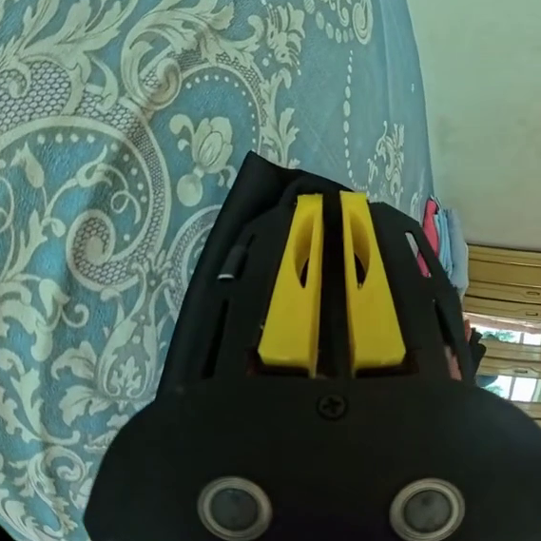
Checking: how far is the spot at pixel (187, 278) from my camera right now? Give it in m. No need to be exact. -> 0.18
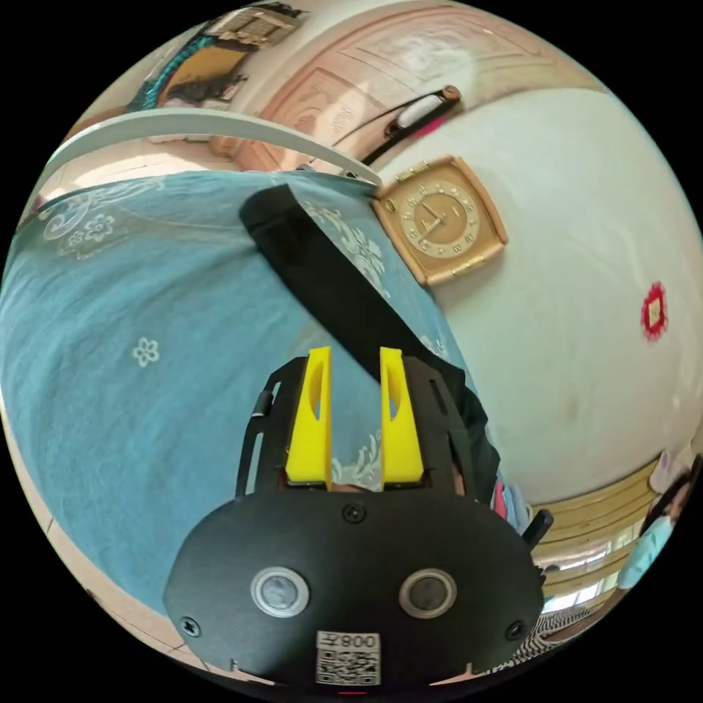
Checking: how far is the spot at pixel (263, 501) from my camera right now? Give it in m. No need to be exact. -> 0.05
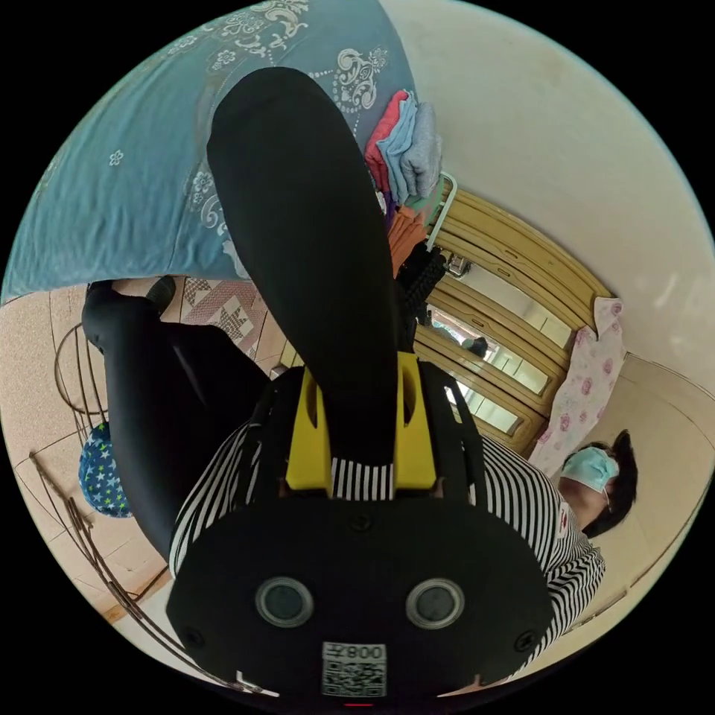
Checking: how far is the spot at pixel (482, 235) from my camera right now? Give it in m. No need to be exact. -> 1.13
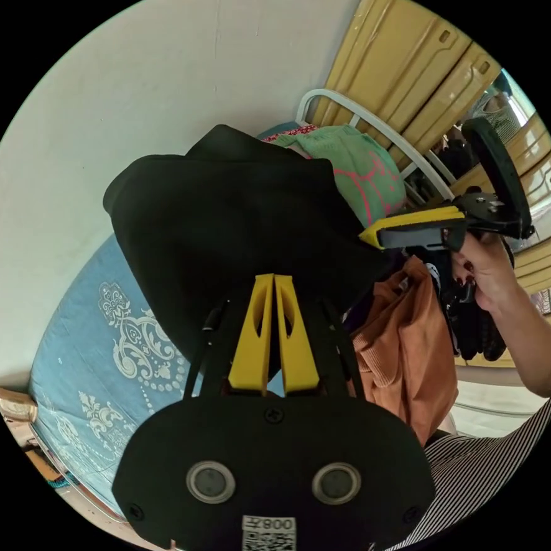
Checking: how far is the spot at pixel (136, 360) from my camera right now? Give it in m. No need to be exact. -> 0.41
